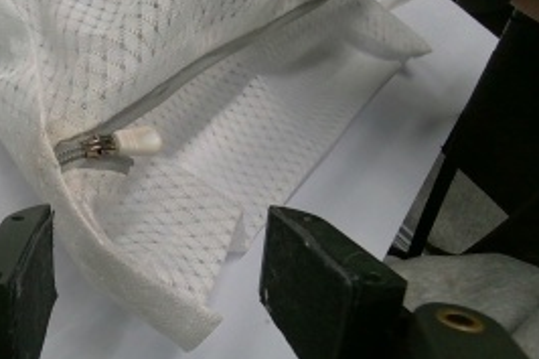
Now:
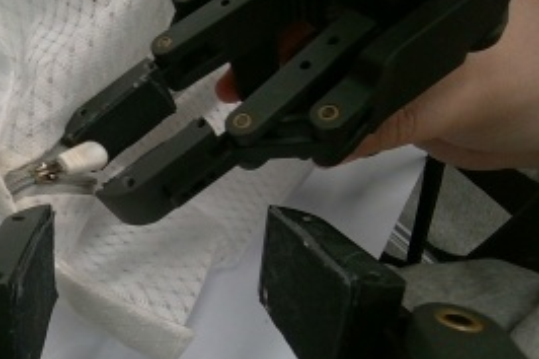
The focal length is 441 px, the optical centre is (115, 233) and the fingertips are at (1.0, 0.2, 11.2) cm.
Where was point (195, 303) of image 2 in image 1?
[213, 286]
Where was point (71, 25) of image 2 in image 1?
out of view
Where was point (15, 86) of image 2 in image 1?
[39, 55]
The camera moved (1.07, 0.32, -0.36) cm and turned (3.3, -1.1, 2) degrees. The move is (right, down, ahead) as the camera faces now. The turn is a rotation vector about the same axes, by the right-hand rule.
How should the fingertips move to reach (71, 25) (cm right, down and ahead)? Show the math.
Same point in image 1: out of view, so can't triangulate
Depth ≈ 19.4 cm
Right of the camera = (x - centre x) × depth / focal length = (71 - 115) × 19.4 / 441 = -1.9 cm
Down from the camera = (y - centre y) × depth / focal length = (25 - 233) × 19.4 / 441 = -9.2 cm
From the fingertips = (right, down, depth) - fingertips = (-1.9, -9.2, 19.4) - (1.0, 0.2, 11.2) = (-2.9, -9.4, 8.2) cm
If I closed now, would that point be between the fingertips? no
